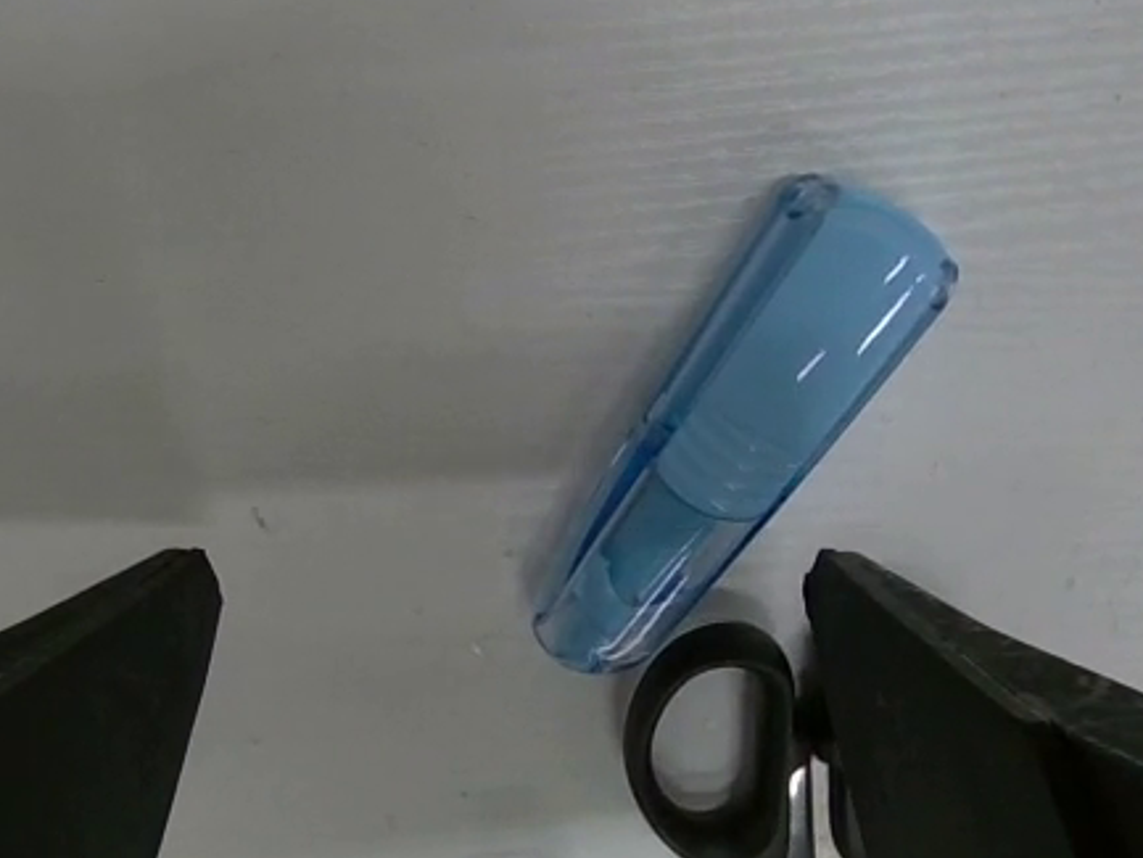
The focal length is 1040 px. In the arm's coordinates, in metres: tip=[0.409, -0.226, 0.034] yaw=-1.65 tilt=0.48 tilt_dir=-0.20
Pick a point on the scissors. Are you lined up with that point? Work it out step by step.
Scissors: pixel (751, 840)
Going straight down, the gripper lands at: (508, 520)
Offset right in the picture ≈ 0.043 m
Offset up in the picture ≈ -0.068 m
Picture right, in the arm's axes = (cos(yaw), sin(yaw)) = (cos(-1.65), sin(-1.65)) = (-0.079, -0.997)
Picture up, in the arm's axes = (-sin(yaw), cos(yaw)) = (0.997, -0.079)
Move = offset right × picture right + offset up × picture up = 0.043 × (-0.079, -0.997) + (-0.068) × (0.997, -0.079) = (-0.071, -0.037) m
Goal = tip + move = (0.409, -0.226) + (-0.071, -0.037) = (0.338, -0.263) m
Length of the move = √((-0.071)² + (-0.037)²) = 0.080 m
Lined up (within 0.02 m)? 0.080 ≥ 0.02, so no
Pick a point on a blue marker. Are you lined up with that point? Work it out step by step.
Blue marker: pixel (840, 283)
Going straight down, the gripper lands at: (508, 520)
Offset right in the picture ≈ 0.045 m
Offset up in the picture ≈ 0.041 m
Picture right, in the arm's axes = (cos(yaw), sin(yaw)) = (cos(-1.65), sin(-1.65)) = (-0.079, -0.997)
Picture up, in the arm's axes = (-sin(yaw), cos(yaw)) = (0.997, -0.079)
Move = offset right × picture right + offset up × picture up = 0.045 × (-0.079, -0.997) + 0.041 × (0.997, -0.079) = (0.037, -0.048) m
Goal = tip + move = (0.409, -0.226) + (0.037, -0.048) = (0.446, -0.274) m
Length of the move = √(0.037² + (-0.048)²) = 0.061 m
Lined up (within 0.02 m)? 0.061 ≥ 0.02, so no
